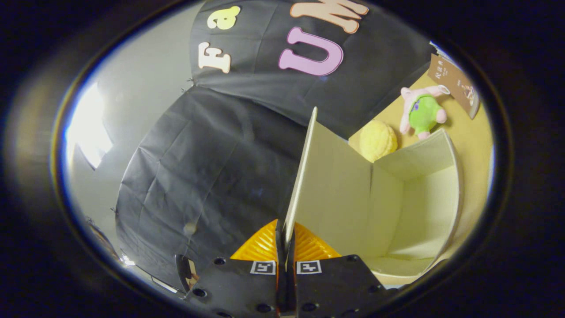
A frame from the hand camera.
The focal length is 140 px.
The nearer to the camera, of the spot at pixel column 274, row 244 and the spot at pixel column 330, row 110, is the spot at pixel column 274, row 244.
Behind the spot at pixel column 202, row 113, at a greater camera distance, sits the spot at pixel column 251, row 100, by 131 mm.
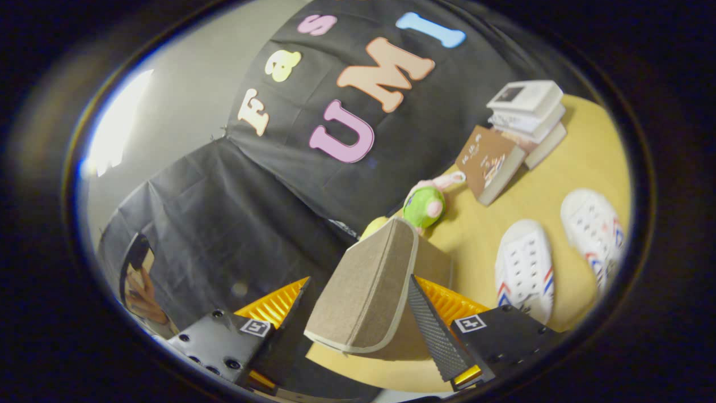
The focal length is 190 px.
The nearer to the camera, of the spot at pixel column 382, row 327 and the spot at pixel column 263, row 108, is the spot at pixel column 382, row 327.
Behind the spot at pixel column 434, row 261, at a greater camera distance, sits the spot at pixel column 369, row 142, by 560 mm.
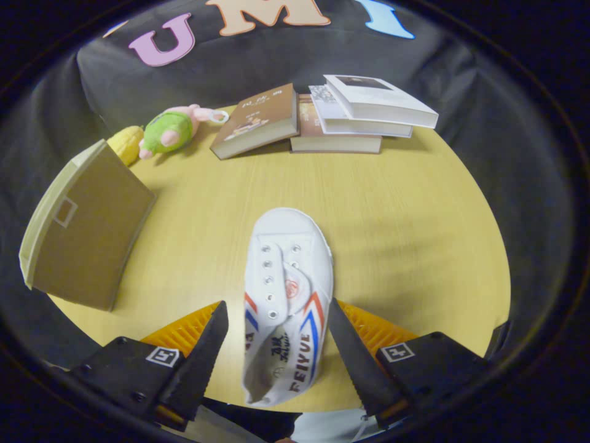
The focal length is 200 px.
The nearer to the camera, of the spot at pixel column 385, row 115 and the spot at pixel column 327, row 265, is the spot at pixel column 327, row 265.
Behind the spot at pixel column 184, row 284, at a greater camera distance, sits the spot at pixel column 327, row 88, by 144 mm.
